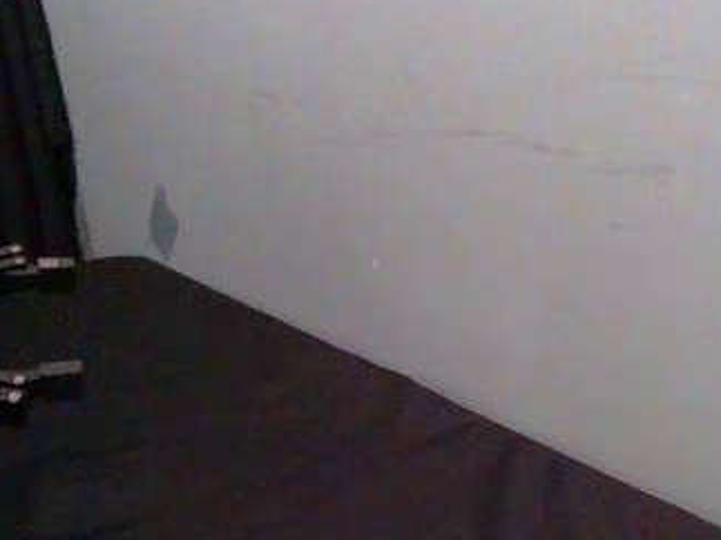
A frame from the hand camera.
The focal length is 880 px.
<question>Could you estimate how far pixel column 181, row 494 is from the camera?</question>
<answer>That's 49.0 cm.</answer>
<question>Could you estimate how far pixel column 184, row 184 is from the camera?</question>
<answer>That's 82.4 cm.</answer>
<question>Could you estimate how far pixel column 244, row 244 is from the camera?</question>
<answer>That's 76.5 cm.</answer>
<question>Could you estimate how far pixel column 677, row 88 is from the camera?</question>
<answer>That's 40.4 cm.</answer>
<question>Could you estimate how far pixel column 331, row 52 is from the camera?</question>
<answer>That's 60.1 cm.</answer>
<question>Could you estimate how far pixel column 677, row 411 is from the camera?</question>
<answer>That's 44.5 cm.</answer>
